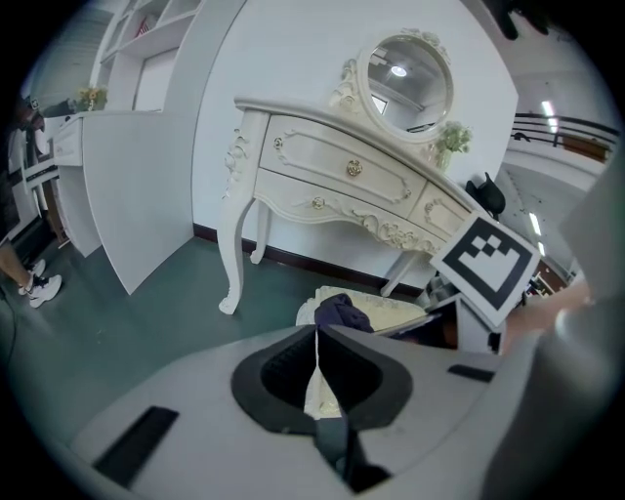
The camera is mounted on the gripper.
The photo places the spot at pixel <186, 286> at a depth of 59 cm.
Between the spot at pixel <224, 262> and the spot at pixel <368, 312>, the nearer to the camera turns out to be the spot at pixel <368, 312>.
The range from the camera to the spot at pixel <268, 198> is 33 cm.
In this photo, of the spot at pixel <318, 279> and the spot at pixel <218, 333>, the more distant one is the spot at pixel <318, 279>.
